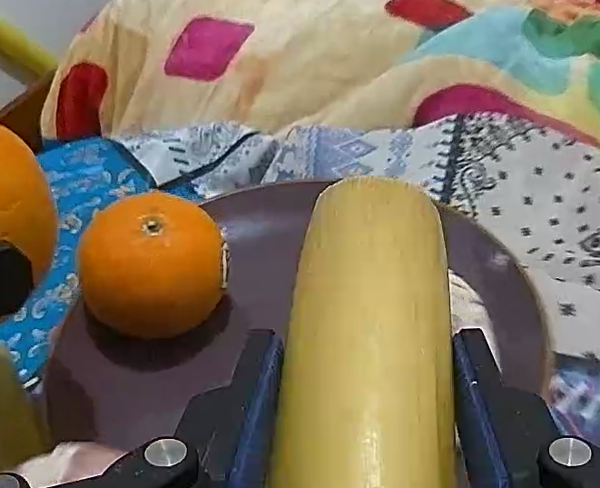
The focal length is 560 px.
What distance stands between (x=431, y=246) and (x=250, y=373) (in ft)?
0.17

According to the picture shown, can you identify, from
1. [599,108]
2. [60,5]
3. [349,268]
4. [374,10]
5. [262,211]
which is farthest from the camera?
[60,5]

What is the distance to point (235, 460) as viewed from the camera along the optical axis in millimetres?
82

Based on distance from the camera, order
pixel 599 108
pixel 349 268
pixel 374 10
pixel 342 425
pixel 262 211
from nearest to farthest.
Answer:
1. pixel 342 425
2. pixel 349 268
3. pixel 262 211
4. pixel 599 108
5. pixel 374 10

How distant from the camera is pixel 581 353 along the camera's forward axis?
0.646ft

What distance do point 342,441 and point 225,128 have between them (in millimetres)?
403

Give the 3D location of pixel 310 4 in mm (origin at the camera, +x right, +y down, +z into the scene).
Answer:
(8, -254, 560)

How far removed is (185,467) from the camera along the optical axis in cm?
7.8

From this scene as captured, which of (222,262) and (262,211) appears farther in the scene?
(262,211)

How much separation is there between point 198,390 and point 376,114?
0.27 metres

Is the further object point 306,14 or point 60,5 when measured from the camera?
point 60,5

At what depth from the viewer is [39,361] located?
24.1cm

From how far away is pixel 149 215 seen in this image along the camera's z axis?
0.719ft

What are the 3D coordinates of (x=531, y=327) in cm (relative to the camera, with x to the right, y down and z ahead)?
(8.4, 3.1, 19.2)

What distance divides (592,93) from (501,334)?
31.8 centimetres

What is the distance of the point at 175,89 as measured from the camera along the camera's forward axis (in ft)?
1.81

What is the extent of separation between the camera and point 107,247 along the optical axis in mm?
212

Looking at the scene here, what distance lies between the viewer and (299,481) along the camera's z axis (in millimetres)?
91

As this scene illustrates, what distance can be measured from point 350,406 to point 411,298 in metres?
0.03

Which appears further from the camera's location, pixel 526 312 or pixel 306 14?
pixel 306 14

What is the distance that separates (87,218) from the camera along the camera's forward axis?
0.31m

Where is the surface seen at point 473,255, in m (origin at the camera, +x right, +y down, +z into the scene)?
(0.073, 0.005, 0.230)

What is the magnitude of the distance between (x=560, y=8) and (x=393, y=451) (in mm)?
646
